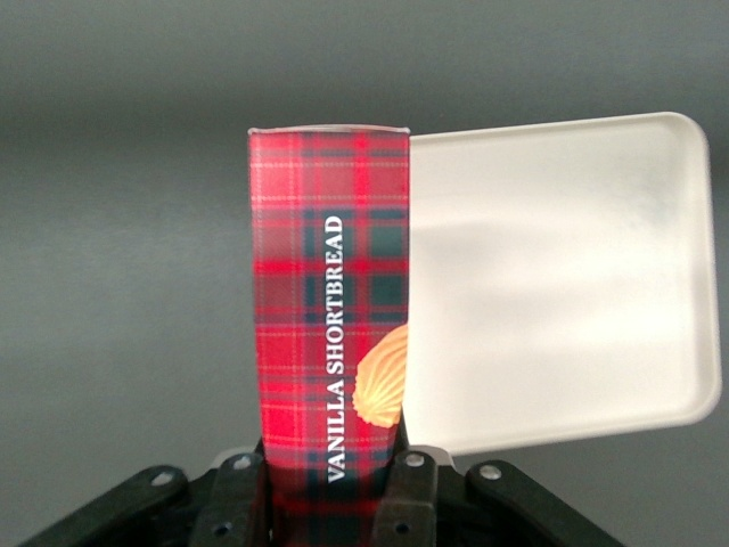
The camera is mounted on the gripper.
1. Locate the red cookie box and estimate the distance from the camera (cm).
(327, 309), 11.1 cm
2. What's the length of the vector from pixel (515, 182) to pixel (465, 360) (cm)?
15.7 cm
